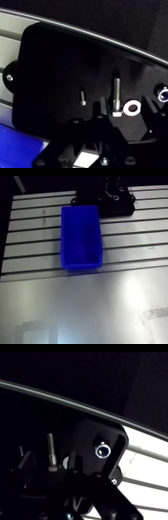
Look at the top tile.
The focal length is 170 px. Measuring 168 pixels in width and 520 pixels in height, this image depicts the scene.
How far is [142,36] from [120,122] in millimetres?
986

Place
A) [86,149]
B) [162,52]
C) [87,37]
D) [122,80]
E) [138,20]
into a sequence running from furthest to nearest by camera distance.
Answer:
[162,52] → [138,20] → [86,149] → [122,80] → [87,37]

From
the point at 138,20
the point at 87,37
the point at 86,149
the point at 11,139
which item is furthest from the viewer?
the point at 138,20

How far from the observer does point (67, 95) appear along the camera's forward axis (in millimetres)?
212

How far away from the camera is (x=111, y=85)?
199mm

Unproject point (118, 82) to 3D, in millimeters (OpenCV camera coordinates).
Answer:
(39, -1, 192)

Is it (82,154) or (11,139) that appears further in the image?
(82,154)

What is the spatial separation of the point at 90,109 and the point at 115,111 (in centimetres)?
3.3

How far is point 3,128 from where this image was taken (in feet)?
0.81

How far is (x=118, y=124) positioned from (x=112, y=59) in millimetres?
94

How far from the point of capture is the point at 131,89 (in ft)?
0.67

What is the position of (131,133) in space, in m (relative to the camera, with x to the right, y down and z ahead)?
(0.069, 0.073, 0.236)

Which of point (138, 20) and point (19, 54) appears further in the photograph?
point (138, 20)

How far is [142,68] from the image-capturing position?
0.624 feet

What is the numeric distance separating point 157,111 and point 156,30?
1067 millimetres

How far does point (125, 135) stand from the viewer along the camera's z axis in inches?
9.40

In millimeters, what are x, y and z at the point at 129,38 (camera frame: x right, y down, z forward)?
(300, -303, 1088)

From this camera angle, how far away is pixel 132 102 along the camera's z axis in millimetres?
209

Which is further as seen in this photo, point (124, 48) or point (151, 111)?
point (124, 48)

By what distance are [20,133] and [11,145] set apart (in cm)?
3.1

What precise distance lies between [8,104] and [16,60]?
2.94 inches

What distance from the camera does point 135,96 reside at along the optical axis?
0.681 ft

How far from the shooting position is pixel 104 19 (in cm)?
104.2
